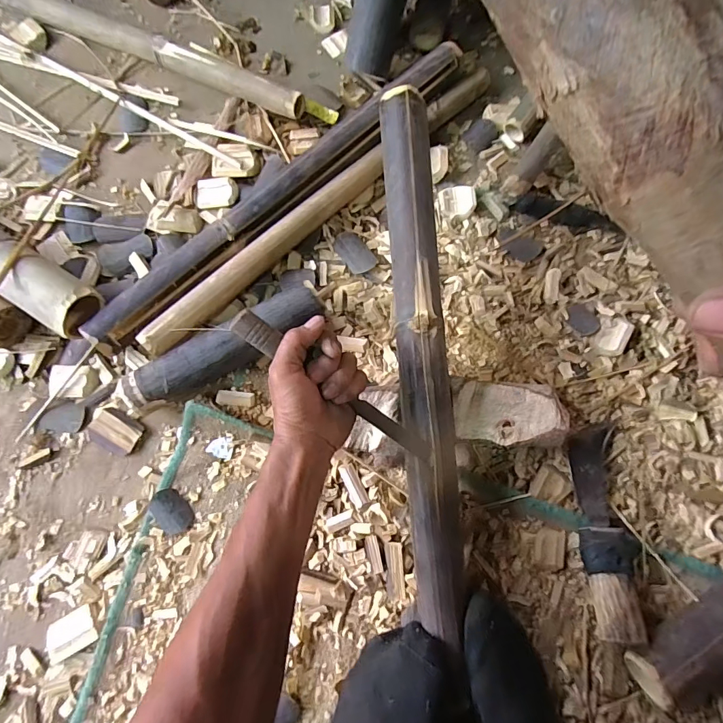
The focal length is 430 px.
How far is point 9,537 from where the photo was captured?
515mm

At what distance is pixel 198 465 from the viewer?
532 mm

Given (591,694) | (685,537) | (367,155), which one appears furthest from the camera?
(367,155)

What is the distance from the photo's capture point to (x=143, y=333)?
20.88 inches

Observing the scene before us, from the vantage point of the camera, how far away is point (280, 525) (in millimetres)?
340

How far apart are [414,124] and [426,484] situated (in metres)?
0.393

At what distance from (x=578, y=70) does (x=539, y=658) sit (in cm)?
55.0

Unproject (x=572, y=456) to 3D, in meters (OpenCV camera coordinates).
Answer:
(0.259, 0.117, 0.527)

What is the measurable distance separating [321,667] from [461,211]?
0.606 metres

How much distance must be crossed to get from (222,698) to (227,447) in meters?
0.302

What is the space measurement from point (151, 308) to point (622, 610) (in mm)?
630

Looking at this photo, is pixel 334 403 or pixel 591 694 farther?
pixel 591 694

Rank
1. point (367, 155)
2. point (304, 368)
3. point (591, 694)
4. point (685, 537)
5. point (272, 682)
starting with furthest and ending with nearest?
point (367, 155) > point (685, 537) > point (591, 694) > point (304, 368) > point (272, 682)

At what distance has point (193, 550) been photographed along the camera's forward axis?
50.5 cm

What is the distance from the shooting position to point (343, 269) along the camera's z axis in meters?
0.603

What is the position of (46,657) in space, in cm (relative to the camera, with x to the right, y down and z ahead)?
(-34.9, 32.8, 47.7)

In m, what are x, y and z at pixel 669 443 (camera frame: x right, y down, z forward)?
(0.386, 0.102, 0.538)

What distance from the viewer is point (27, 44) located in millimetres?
710

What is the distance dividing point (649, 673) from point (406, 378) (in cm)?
38.1

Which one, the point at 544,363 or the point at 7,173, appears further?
the point at 7,173

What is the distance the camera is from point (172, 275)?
1.791ft

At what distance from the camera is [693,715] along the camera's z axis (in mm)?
461

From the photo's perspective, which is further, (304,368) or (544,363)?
(544,363)
